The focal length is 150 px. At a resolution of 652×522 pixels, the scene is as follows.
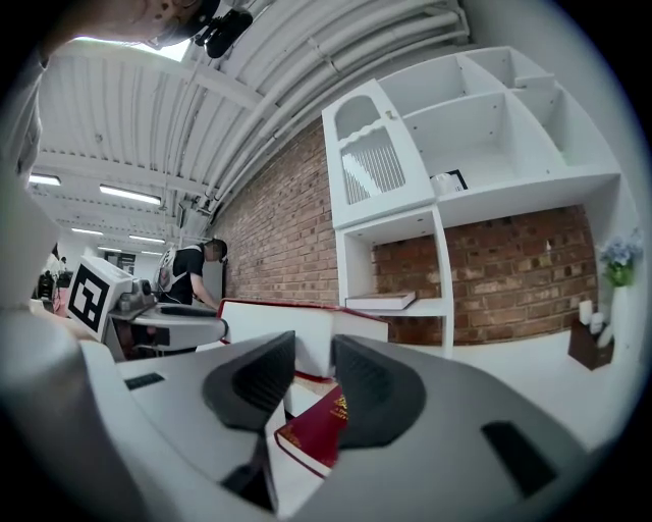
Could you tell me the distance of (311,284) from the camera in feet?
3.115

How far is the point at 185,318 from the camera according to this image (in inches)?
4.97

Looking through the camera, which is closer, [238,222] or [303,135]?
[303,135]

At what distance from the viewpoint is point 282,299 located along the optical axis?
1.122 meters

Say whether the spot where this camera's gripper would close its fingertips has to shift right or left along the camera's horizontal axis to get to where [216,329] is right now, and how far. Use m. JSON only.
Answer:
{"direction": "left", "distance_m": 0.108}

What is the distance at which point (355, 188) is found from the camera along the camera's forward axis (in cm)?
44.2

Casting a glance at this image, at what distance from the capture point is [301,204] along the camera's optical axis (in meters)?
1.086

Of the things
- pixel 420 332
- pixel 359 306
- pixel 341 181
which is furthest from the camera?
pixel 420 332

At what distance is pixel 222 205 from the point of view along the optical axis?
2.661 metres

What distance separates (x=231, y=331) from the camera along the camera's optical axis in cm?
15.0

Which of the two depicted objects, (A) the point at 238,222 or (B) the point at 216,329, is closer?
(B) the point at 216,329

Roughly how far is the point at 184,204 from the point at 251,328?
364.9 centimetres

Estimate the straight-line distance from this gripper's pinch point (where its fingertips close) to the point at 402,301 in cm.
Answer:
29.7

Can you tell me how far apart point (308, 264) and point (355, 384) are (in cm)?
90.8

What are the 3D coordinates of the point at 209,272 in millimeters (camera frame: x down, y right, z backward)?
(170, -1492, -1819)

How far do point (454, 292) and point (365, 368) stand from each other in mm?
630

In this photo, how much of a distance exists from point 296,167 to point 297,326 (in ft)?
4.479

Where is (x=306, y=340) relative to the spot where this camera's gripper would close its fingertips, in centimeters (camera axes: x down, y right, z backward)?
(0.7, -0.3, -0.1)

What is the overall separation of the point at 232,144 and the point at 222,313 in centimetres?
185.0

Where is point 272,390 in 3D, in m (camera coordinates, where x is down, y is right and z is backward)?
(0.078, -0.028, -0.073)

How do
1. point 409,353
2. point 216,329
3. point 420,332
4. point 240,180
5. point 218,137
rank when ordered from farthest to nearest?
1. point 240,180
2. point 218,137
3. point 420,332
4. point 216,329
5. point 409,353

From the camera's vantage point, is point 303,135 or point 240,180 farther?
point 240,180

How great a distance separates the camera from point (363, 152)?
43.4 cm

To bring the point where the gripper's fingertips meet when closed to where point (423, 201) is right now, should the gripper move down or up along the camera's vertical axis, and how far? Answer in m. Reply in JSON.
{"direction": "up", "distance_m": 0.192}

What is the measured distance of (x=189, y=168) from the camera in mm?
1755

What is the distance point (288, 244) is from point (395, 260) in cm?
76.4

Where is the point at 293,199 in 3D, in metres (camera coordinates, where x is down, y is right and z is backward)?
(-0.477, -0.203, -1.150)
